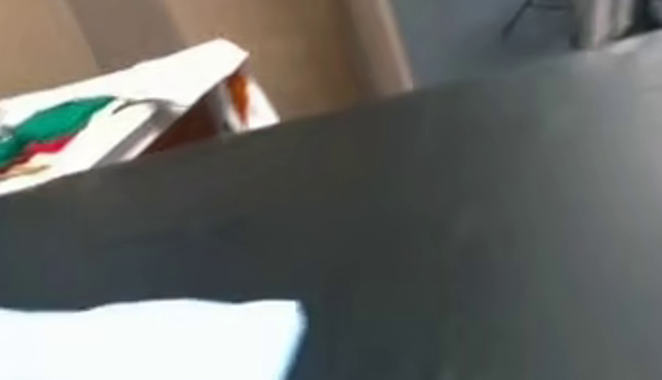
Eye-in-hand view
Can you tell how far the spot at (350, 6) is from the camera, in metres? 1.53 m.
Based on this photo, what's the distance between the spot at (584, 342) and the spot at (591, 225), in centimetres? 9 cm.
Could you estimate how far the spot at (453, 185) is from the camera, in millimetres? 443 mm.
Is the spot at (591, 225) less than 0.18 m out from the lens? No.
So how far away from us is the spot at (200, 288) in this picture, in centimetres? 44 cm.
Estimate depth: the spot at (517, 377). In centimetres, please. 28 cm.
